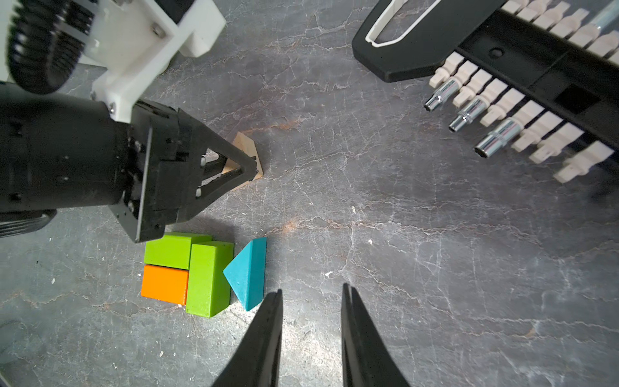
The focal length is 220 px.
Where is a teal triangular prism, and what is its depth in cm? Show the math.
Pixel: (248, 274)
Edges: (223, 272), (264, 274)
Span in the image = √((264 − 223)² + (274 − 272)²) = 41 px
True span ≈ 3.9 cm
Depth = focal length × true span ÷ span in the image = 220 × 3.9 ÷ 41 = 20.9 cm
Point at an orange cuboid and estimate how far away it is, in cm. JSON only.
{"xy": [164, 283], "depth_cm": 22.3}
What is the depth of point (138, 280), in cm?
27.1
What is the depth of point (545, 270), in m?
0.159
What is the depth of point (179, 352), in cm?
24.0
